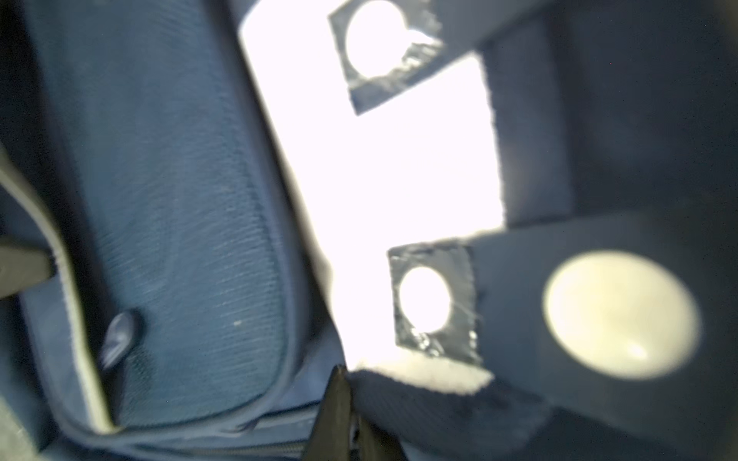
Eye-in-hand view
- larger camera distance pixel (258, 291) or pixel (75, 224): Pixel (75, 224).
- larger camera distance pixel (147, 269) or pixel (396, 175): Pixel (147, 269).
- depth reading for pixel (336, 248): 8.3 cm.
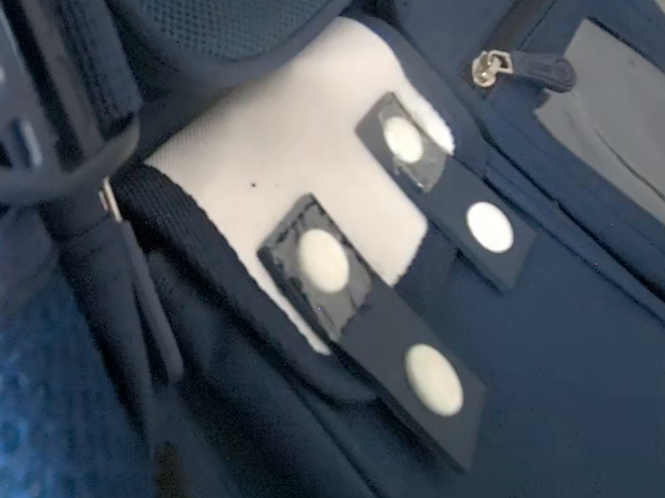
- larger camera distance pixel (652, 353) or pixel (399, 402): Pixel (652, 353).
- larger camera distance pixel (386, 145) or pixel (573, 57): Pixel (573, 57).
- depth reading for pixel (333, 371): 12.9 cm.
